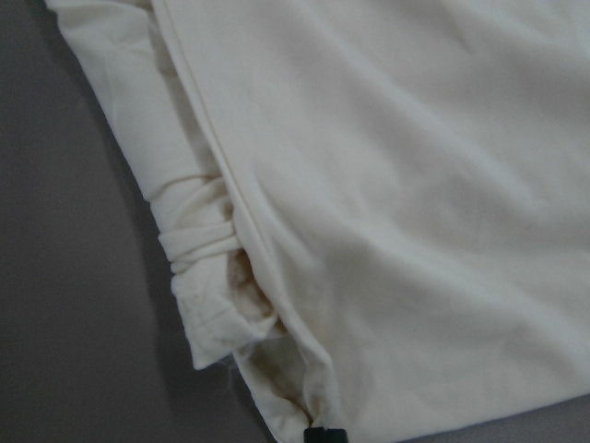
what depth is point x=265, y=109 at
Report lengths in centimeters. ~14.2cm
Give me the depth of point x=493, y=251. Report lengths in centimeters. ~16.2cm
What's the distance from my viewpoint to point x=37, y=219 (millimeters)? ~155mm
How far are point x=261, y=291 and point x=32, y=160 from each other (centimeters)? ~9.8cm
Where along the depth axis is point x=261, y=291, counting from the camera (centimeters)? ~13.5cm
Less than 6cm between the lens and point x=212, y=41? No
